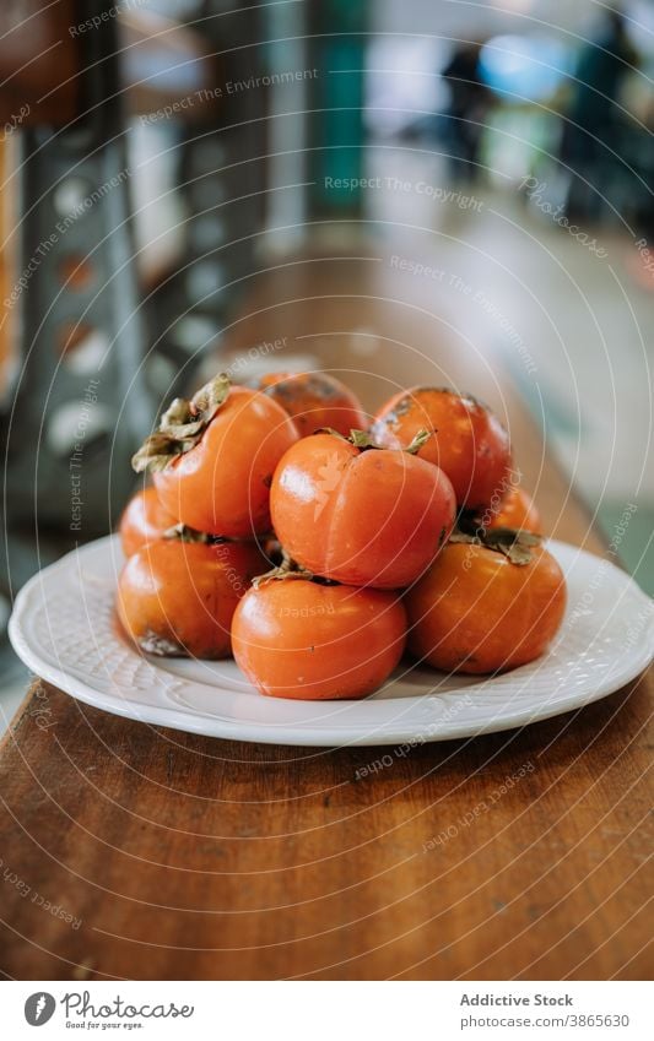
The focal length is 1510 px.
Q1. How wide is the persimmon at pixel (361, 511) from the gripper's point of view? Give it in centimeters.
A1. Approx. 6.9 centimeters.

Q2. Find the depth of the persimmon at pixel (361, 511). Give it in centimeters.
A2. Approx. 57.3 centimeters.

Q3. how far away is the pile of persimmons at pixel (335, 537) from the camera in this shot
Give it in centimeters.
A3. Approx. 57.5 centimeters.

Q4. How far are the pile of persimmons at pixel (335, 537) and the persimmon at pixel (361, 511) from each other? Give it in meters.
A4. Approx. 0.014 meters.

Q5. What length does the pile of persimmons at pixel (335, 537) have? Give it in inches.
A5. Approx. 7.0 inches.

